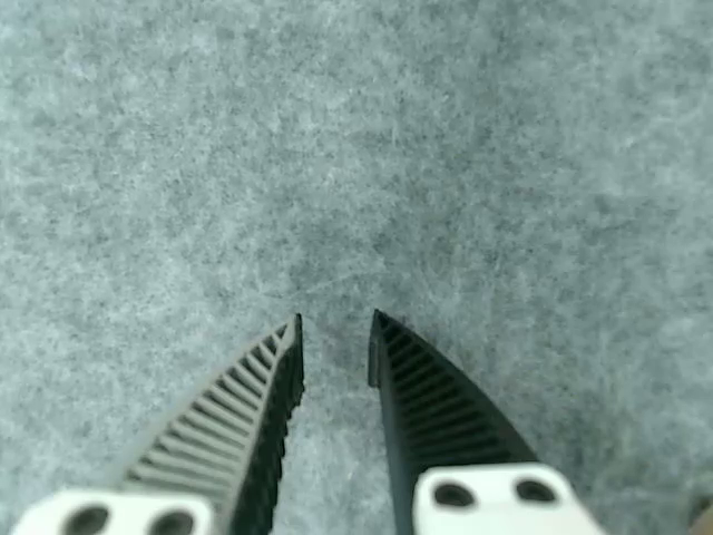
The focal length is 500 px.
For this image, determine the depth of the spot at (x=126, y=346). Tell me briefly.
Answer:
The spot at (x=126, y=346) is at a depth of 12.9 centimeters.
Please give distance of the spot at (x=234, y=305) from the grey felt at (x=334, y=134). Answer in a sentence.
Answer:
The 3D distance between the spot at (x=234, y=305) and the grey felt at (x=334, y=134) comes to 5.0 centimeters.
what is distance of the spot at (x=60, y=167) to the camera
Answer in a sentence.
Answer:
From where the picture was taken, the spot at (x=60, y=167) is about 12.4 centimeters away.
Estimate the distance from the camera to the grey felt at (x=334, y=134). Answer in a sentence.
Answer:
In this image, the depth of the grey felt at (x=334, y=134) is roughly 12.4 centimeters.
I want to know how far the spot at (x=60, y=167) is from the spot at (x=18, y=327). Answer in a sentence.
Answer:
Measured point to point, the spot at (x=60, y=167) and the spot at (x=18, y=327) are 4.2 centimeters apart.
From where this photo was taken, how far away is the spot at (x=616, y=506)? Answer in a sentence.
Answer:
The z-distance from the camera to the spot at (x=616, y=506) is 13.2 centimeters.
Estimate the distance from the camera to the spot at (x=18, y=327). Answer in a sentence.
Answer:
The spot at (x=18, y=327) appears at a camera distance of 12.7 centimeters.
